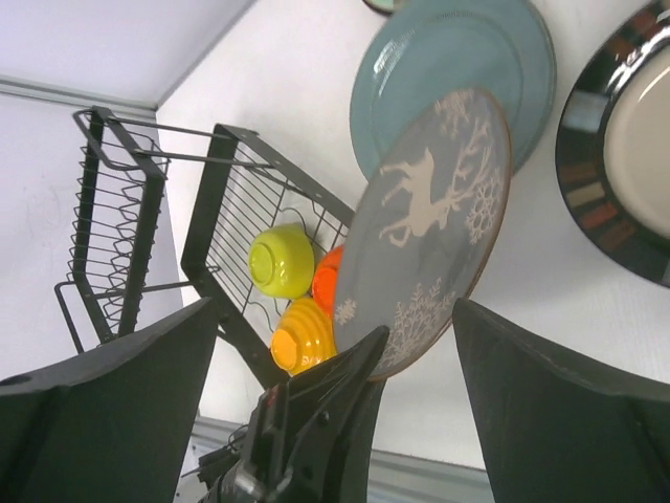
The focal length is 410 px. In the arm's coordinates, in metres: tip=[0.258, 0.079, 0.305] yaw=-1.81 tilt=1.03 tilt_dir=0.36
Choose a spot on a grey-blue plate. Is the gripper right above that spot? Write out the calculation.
Grey-blue plate: pixel (438, 47)
Going straight down, the gripper lands at: (457, 277)
Error right in the image ≈ -0.121 m
Error up in the image ≈ 0.204 m
Image right, in the arm's axes = (cos(yaw), sin(yaw)) = (cos(-1.81), sin(-1.81)) = (-0.237, -0.972)
Image up, in the arm's axes = (-sin(yaw), cos(yaw)) = (0.972, -0.237)
Move = error right × image right + error up × image up = -0.121 × (-0.237, -0.972) + 0.204 × (0.972, -0.237) = (0.227, 0.069) m
New position = tip + move = (0.258, 0.079) + (0.227, 0.069) = (0.485, 0.148) m
Length of the move = √(0.227² + 0.069²) = 0.237 m
Lined up (within 0.02 m)? 0.237 ≥ 0.02, so no
